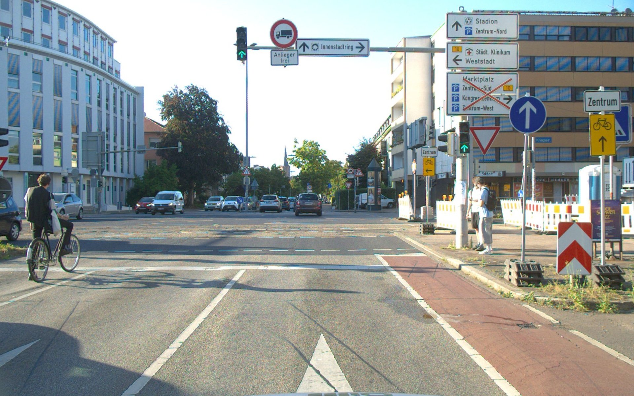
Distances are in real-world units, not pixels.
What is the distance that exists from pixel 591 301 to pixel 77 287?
25.7ft

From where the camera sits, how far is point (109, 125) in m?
67.2

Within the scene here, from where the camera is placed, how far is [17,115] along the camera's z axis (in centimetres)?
5303

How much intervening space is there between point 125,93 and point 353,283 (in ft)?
233

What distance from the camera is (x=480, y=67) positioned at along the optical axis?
1419 cm

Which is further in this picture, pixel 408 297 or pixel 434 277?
pixel 434 277

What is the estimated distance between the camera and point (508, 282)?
8672mm

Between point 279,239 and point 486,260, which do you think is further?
point 279,239

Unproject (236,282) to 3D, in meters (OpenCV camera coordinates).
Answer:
(-1.46, 1.43, 9.07)

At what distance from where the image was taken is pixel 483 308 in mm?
7164

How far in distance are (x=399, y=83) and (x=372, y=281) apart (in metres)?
58.8

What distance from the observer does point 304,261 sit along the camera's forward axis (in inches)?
473

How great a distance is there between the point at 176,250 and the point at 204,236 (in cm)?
440

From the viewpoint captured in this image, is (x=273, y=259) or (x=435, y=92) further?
(x=435, y=92)

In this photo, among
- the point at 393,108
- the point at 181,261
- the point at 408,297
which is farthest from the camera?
the point at 393,108

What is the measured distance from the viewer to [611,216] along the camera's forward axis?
2025 centimetres

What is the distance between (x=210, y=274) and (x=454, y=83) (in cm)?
813

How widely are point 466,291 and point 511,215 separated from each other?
15.0 meters

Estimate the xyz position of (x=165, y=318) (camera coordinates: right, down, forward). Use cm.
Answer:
(-194, 146, 658)

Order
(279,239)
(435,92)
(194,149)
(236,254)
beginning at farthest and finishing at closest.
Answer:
(194,149) → (435,92) → (279,239) → (236,254)

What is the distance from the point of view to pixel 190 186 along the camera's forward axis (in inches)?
3115

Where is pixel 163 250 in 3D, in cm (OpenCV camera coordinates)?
(-419, 141, 1414)

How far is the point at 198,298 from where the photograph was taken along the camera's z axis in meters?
7.74
